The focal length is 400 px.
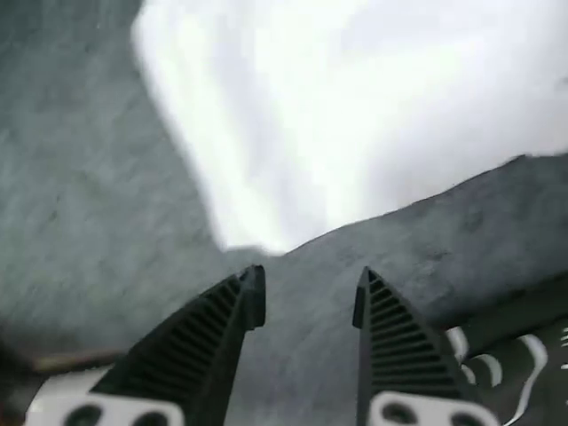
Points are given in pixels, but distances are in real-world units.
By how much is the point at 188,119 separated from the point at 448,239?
0.15 metres

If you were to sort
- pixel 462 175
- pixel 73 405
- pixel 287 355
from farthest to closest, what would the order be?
1. pixel 287 355
2. pixel 462 175
3. pixel 73 405

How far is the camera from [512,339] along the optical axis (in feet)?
0.68

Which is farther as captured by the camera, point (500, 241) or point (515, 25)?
point (500, 241)

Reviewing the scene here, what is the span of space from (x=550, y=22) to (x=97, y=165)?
0.22m

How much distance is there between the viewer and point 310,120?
0.620ft

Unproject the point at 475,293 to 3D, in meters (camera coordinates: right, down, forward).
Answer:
(0.110, 0.047, 0.228)

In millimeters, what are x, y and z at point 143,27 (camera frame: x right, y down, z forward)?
(-59, -79, 173)

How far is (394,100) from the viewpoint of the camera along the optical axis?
0.18 m

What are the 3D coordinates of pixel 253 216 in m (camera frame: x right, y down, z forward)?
(-0.014, 0.004, 0.210)

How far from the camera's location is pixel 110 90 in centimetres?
18.5

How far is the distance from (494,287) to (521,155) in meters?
0.08

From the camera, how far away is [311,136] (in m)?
0.19

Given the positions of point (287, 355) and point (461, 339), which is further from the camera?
point (287, 355)

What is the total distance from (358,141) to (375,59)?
0.04 meters

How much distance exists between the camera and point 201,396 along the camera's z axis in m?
0.08

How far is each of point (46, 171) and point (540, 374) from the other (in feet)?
0.89

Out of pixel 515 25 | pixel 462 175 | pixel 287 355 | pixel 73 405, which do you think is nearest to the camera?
pixel 73 405

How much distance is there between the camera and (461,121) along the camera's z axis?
0.19 meters

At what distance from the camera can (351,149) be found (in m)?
0.20

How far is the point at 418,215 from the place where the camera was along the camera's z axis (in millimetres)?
209

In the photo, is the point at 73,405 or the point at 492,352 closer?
the point at 73,405

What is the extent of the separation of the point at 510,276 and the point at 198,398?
8.00 inches
